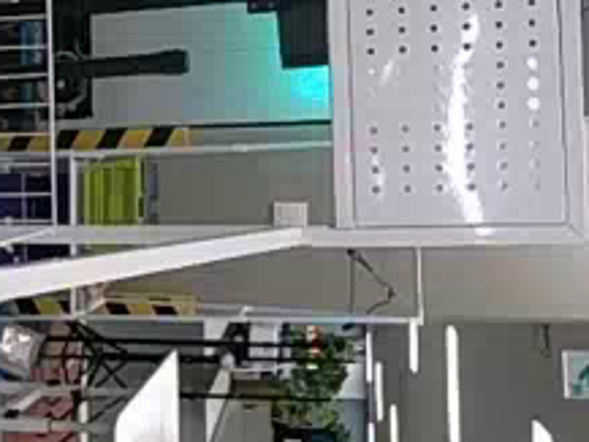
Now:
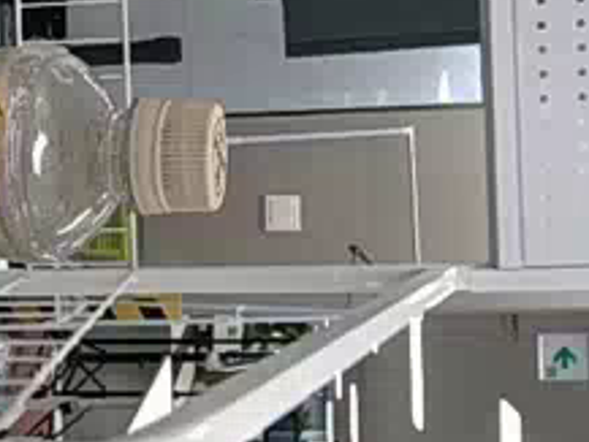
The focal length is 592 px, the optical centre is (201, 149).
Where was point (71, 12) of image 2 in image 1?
[95, 27]
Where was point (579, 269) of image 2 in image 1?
[400, 228]
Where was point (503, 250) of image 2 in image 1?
[338, 211]
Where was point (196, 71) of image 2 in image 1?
[202, 82]
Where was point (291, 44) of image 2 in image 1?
[286, 56]
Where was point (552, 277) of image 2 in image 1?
[378, 234]
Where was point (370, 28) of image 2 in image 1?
hidden
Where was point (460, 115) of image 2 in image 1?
hidden
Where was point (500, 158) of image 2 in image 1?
[336, 137]
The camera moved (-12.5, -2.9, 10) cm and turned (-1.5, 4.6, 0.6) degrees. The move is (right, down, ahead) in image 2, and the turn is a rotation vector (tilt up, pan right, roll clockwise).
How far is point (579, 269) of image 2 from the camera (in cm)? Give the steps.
Match in image 1: (400, 228)
Lens distortion: small
Without the rotation = (400, 228) rotated by (1.5, -4.6, -0.6) degrees = (349, 209)
Parallax in x = 349 − 579 = -230 px
Pixels from centre = 349 − 201 = 148 px
Depth = (focal length × move right − pixels from centre × move ahead) ÷ parallax = (592 × (-12.5) − 148 × 10) ÷ (-230) = (-7400 − 1480) ÷ (-230) = -8880 ÷ (-230) = 38.6 cm
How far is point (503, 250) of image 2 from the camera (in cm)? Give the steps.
Match in image 1: (338, 211)
Lens distortion: small
Without the rotation = (338, 211) rotated by (1.5, -4.6, -0.6) degrees = (289, 193)
Parallax in x = 289 − 503 = -214 px
Pixels from centre = 289 − 201 = 88 px
Depth = (focal length × move right − pixels from centre × move ahead) ÷ parallax = (592 × (-12.5) − 88 × 10) ÷ (-214) = (-7400 − 880) ÷ (-214) = -8280 ÷ (-214) = 38.7 cm
